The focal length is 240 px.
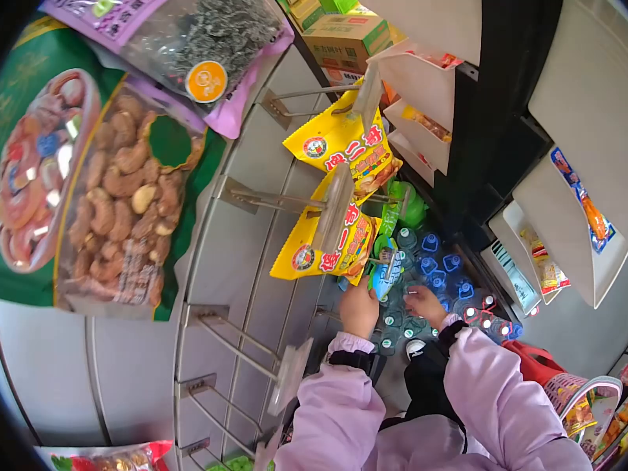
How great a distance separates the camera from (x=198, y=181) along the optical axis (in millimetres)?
180

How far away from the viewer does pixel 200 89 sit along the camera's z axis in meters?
0.144

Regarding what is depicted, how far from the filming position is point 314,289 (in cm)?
45.7

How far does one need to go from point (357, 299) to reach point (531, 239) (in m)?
0.471

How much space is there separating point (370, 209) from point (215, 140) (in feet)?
1.572

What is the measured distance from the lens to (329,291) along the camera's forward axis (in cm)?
52.7

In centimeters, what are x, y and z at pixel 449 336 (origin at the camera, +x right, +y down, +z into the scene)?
(23.7, 18.2, 35.2)

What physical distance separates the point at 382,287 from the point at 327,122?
1.299 ft

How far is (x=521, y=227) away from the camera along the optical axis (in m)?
0.451

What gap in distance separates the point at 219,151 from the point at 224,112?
0.035 metres

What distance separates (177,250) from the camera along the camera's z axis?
173 millimetres

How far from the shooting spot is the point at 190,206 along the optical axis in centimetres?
17.8

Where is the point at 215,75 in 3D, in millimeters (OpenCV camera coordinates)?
(-79, -123, 146)

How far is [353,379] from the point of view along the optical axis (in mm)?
271

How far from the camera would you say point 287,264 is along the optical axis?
225 millimetres

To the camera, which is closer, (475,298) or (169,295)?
(169,295)

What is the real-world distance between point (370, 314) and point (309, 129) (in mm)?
290

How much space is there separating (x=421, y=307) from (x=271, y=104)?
441mm

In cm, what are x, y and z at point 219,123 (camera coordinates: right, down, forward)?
(-8.1, -9.2, 17.6)
